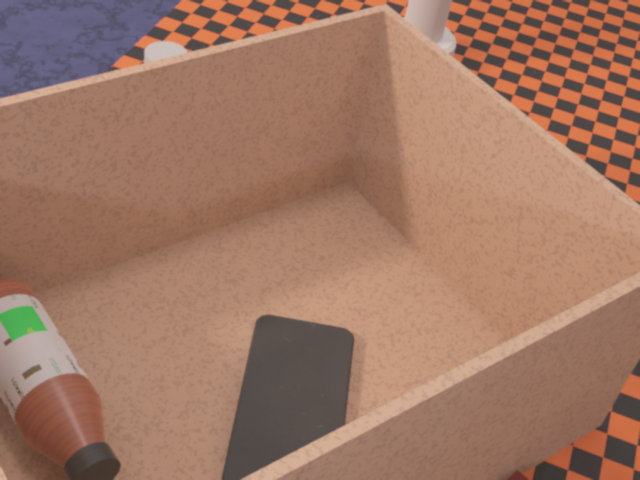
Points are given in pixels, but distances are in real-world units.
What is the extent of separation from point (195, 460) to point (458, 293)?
253 mm

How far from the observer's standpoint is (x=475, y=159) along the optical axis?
0.673m

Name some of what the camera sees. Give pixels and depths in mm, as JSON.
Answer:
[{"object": "bottle", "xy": [50, 389], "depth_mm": 559}]

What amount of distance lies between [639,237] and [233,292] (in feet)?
0.958

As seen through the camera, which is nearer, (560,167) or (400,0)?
(560,167)

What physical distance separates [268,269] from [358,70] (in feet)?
0.553

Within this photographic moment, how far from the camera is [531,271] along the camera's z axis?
26.09 inches

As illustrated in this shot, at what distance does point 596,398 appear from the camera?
2.018ft

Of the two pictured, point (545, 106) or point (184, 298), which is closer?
point (184, 298)

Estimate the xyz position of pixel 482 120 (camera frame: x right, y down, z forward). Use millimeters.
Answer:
(112, -83, 654)

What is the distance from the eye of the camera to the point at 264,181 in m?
0.749

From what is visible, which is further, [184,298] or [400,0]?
[400,0]

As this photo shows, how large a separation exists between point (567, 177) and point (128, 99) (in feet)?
0.943

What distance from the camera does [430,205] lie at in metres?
0.733

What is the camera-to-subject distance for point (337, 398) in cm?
63.6

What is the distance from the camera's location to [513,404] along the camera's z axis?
524 millimetres

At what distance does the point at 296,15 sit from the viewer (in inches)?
39.99

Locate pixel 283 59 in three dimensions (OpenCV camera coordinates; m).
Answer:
(-0.026, -0.129, 0.673)
